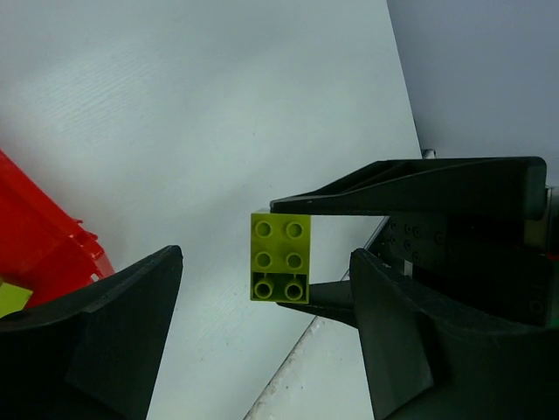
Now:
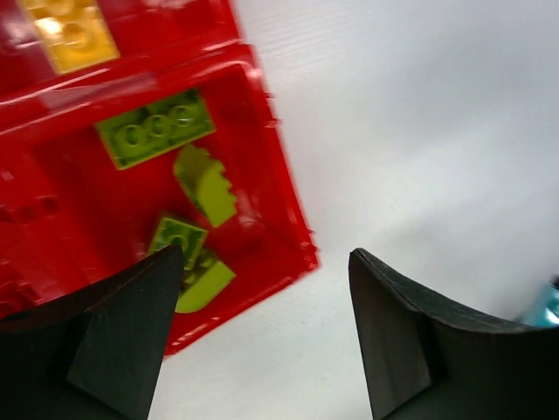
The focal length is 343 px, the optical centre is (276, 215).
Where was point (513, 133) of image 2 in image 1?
[295, 86]
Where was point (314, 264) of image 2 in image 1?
[96, 250]
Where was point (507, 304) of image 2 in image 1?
[356, 232]
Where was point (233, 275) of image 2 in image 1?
[30, 292]
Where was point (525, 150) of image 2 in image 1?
[313, 99]
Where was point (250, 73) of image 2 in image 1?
out of view
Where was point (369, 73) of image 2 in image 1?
[121, 60]
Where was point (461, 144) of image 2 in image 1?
[249, 106]
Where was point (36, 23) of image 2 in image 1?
out of view
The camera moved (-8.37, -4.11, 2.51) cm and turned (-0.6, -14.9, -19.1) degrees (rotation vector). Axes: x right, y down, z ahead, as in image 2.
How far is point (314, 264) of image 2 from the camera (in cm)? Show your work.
Same point in image 1: (96, 250)
Lens distortion: small
Corrected for the turn = (96, 250) rotated by (0.6, 14.9, 19.1) degrees = (196, 202)
Shift in x = 196 - 314 = -118 px
Pixels from centre = 196 - 276 = -80 px
Depth = (focal length × move right - pixels from centre × move ahead) / shift = (343 × (-8.37) - (-80) × 2.51) / (-118) = (-2870.91 - (-200.8)) / (-118) = -2670.11 / (-118) = 22.6 cm
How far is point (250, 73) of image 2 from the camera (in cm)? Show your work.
Same point in image 1: out of view, so can't triangulate
Estimated depth ≈ 16.6 cm
